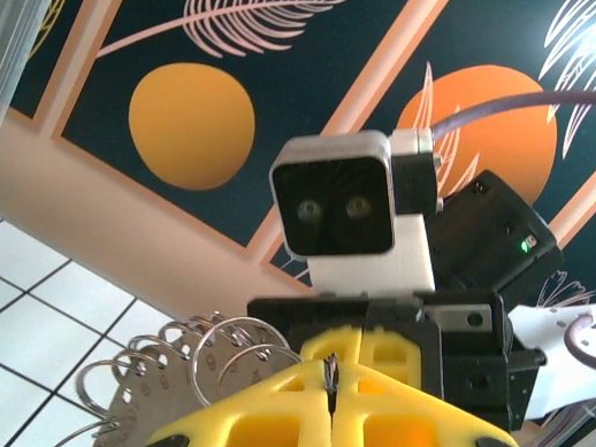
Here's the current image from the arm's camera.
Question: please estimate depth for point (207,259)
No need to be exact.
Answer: About 70 cm.

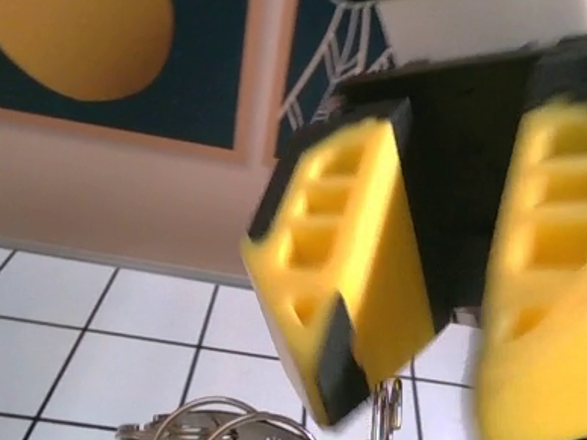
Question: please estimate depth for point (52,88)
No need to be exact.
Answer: About 63 cm.

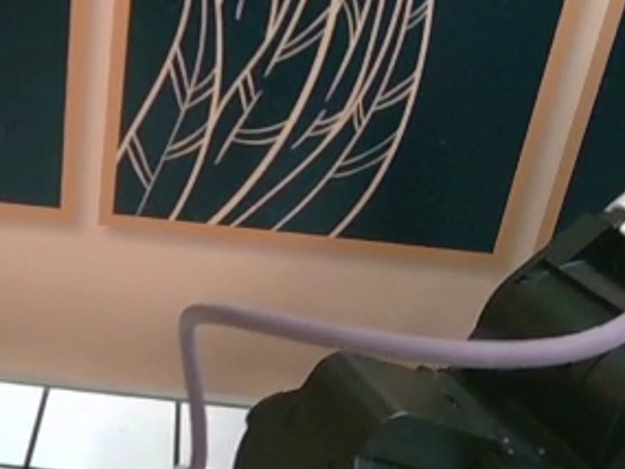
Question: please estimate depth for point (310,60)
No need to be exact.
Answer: About 65 cm.

